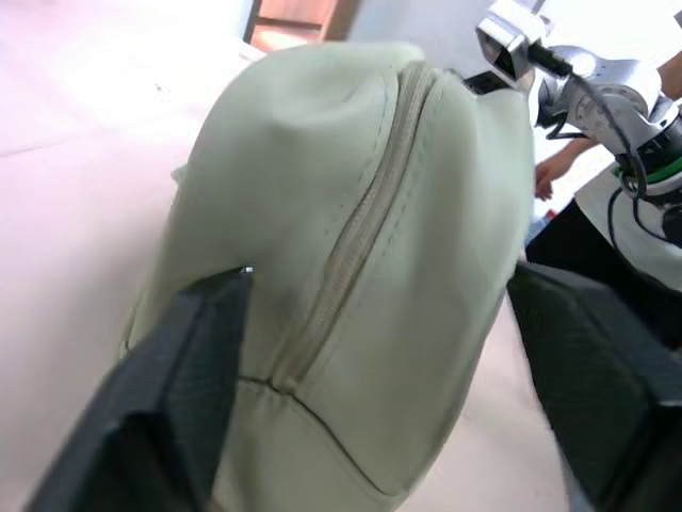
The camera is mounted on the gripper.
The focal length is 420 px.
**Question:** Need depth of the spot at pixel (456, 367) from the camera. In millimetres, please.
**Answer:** 98 mm

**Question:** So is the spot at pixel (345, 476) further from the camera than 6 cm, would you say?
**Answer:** Yes

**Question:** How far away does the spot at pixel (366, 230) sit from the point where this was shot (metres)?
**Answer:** 0.101 m

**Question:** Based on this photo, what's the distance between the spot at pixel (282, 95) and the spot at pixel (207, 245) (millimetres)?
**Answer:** 43 mm

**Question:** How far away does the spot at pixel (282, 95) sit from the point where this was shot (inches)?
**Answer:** 4.2 in

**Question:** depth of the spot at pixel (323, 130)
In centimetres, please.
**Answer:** 10.0 cm

